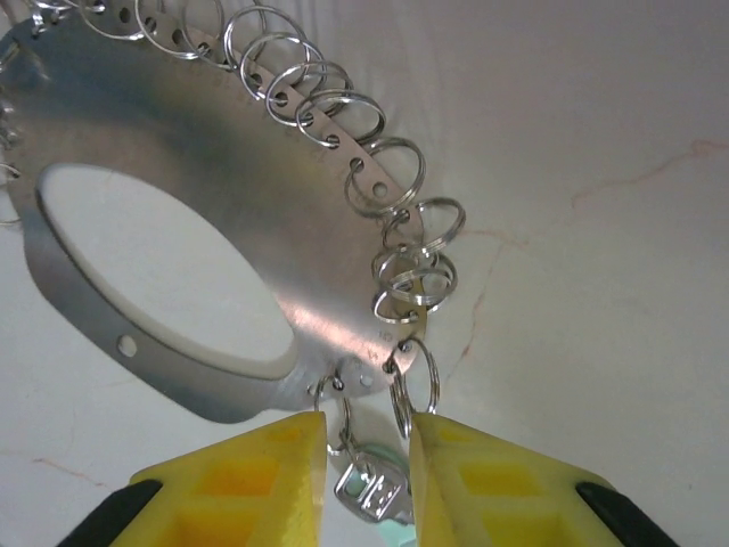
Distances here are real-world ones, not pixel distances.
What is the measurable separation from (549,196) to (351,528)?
128 millimetres

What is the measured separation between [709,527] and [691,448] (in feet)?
0.077

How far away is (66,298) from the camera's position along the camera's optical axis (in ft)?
0.562

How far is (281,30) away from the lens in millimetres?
126

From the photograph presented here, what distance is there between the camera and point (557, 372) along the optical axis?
12.4cm

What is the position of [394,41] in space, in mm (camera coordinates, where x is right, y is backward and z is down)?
(9, -117, -61)

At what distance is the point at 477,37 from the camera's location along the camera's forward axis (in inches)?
4.39

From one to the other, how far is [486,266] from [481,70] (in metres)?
0.051

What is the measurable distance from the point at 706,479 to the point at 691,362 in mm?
33

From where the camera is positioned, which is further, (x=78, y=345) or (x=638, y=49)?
(x=78, y=345)

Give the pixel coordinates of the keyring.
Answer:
(252, 81)

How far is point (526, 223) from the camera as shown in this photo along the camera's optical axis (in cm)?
11.8

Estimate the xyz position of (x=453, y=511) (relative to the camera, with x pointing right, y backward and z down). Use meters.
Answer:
(0.012, -0.058, 0.031)

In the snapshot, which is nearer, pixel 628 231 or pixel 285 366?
pixel 628 231

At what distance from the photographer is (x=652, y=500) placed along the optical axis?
0.406 feet

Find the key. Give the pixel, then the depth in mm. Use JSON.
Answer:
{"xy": [370, 492], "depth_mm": 150}

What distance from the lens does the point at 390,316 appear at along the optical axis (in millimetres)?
134

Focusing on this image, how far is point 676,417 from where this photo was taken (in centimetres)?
11.7
